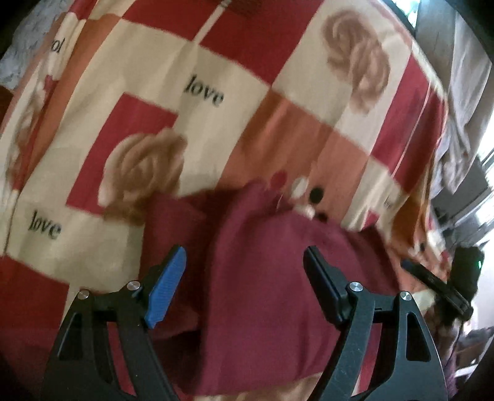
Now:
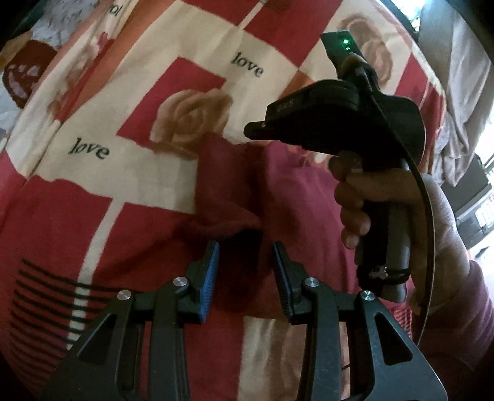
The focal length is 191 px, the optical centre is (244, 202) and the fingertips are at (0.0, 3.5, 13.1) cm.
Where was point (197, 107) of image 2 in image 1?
[147, 155]
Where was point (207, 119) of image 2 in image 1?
[158, 168]
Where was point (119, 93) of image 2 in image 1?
[65, 150]
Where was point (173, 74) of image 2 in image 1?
[119, 116]
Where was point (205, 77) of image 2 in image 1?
[155, 115]
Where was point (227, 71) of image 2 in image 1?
[180, 103]
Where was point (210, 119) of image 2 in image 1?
[162, 169]
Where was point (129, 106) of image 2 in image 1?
[76, 166]
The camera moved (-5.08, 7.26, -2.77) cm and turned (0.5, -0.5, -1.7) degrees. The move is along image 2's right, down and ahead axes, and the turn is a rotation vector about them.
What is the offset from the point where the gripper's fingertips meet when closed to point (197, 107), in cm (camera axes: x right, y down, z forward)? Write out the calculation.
In image 1: (147, 155)
Lens distortion: too large to triangulate
Depth ≈ 23.9 cm
Right of the camera ≈ -6.6 cm
Down from the camera ≈ -13.3 cm
From the fingertips = (right, down, depth) − fingertips = (-6.6, -13.3, 23.9) − (0.0, 3.5, 13.1) = (-6.6, -16.8, 10.8) cm
Would the fingertips close on that exact spot? no
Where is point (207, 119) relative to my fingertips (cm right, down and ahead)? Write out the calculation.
In image 1: (158, 168)
Lens distortion: too large to triangulate
Depth ≈ 24.8 cm
Right of the camera ≈ -5.2 cm
Down from the camera ≈ -11.7 cm
From the fingertips = (right, down, depth) − fingertips = (-5.2, -11.7, 24.8) − (0.0, 3.5, 13.1) = (-5.2, -15.2, 11.7) cm
Would the fingertips close on that exact spot? no
